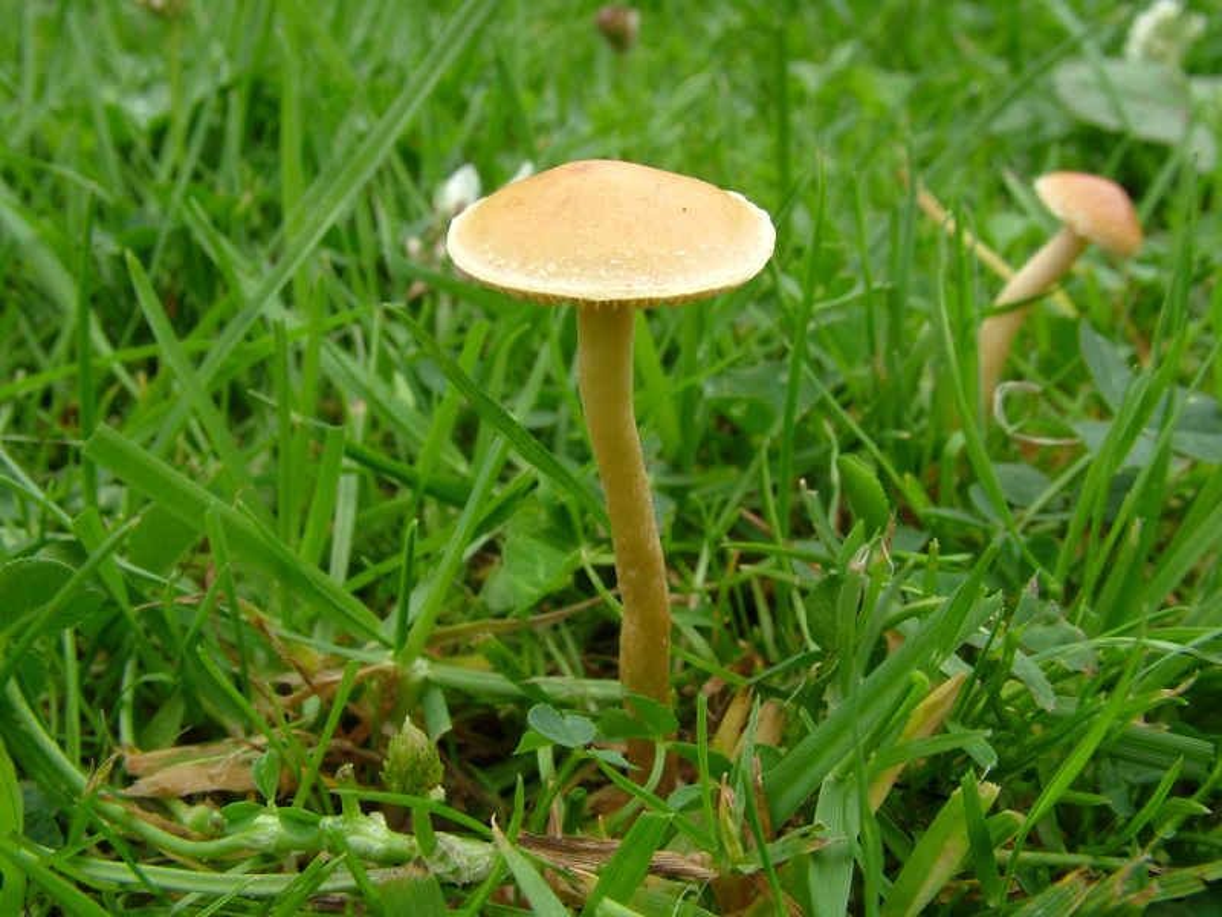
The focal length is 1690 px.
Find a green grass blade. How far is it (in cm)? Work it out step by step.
Position in the image: (235, 531)
Edges: (95, 436), (382, 638)
Apparent span = sqrt((382 - 95)^2 + (638 - 436)^2) = 351 px
Actual span ≈ 3.2 cm
Distance from the camera = focal length * actual span / apparent span = 1690 * 3.2 / 351 = 15.4 cm
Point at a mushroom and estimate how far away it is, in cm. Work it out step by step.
Position in the image: (607, 283)
Edges: (602, 159), (648, 760)
Apparent span = sqrt((648 - 602)^2 + (760 - 159)^2) = 603 px
Actual span ≈ 4.8 cm
Distance from the camera = focal length * actual span / apparent span = 1690 * 4.8 / 603 = 13.5 cm
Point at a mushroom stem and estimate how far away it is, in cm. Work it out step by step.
Position in the image: (628, 499)
Edges: (596, 306), (646, 774)
Apparent span = sqrt((646 - 596)^2 + (774 - 306)^2) = 471 px
Actual span ≈ 4.0 cm
Distance from the camera = focal length * actual span / apparent span = 1690 * 4.0 / 471 = 14.4 cm
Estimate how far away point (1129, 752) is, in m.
0.146
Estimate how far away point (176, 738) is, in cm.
16.1
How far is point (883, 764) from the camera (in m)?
0.138
